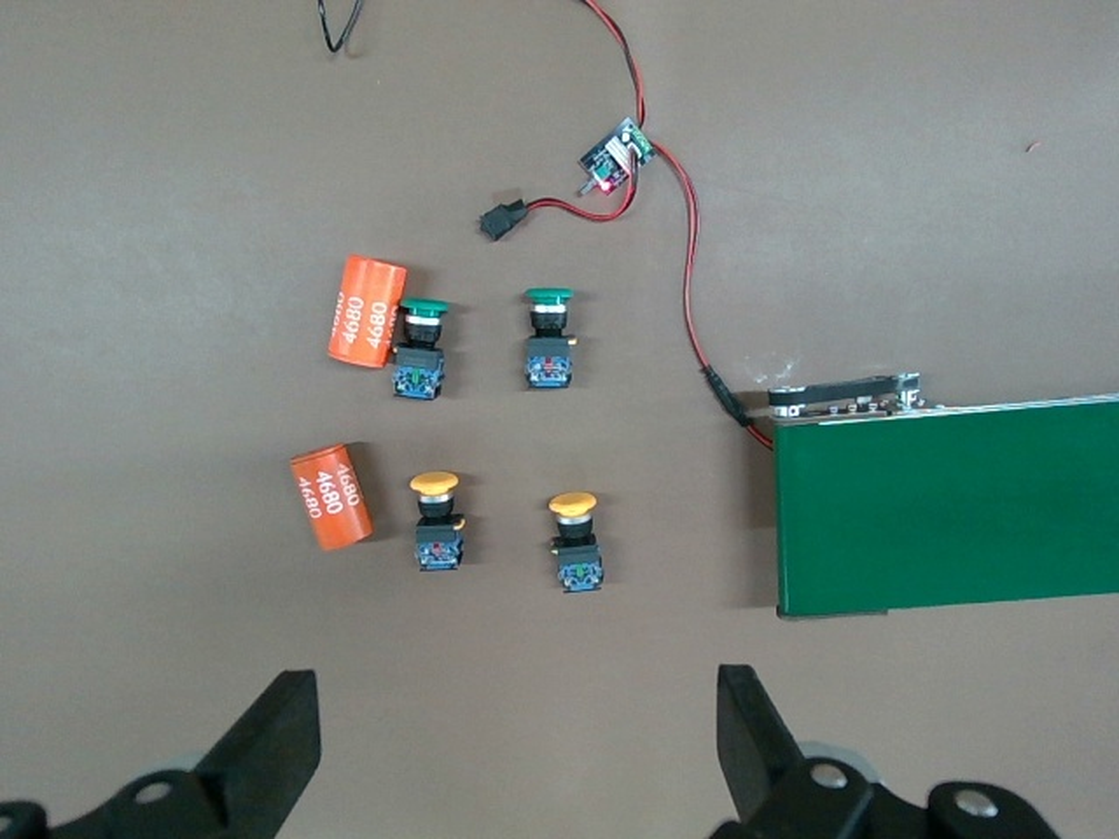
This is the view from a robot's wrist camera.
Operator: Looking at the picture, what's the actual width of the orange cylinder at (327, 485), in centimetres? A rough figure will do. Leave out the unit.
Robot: 4
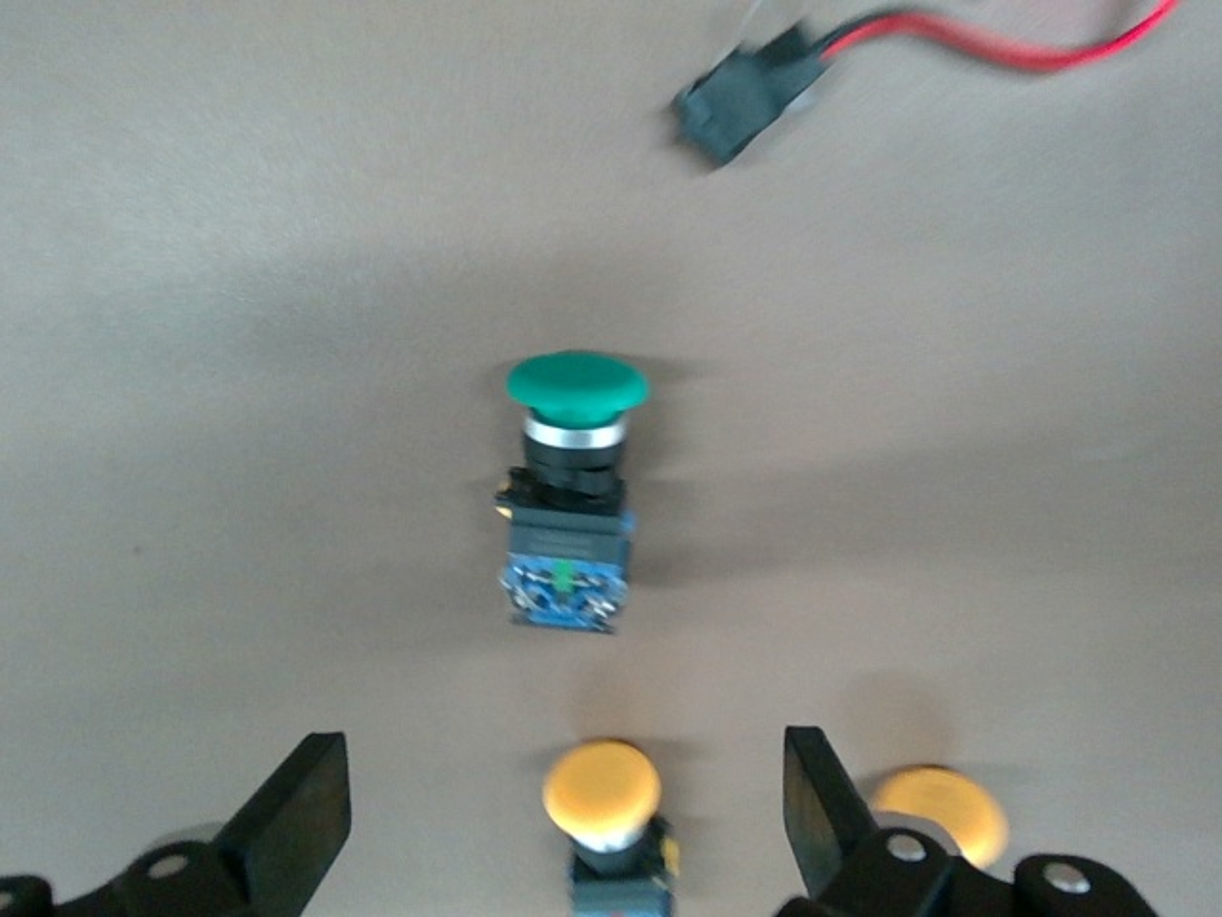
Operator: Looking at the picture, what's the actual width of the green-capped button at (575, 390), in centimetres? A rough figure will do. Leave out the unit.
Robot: 4
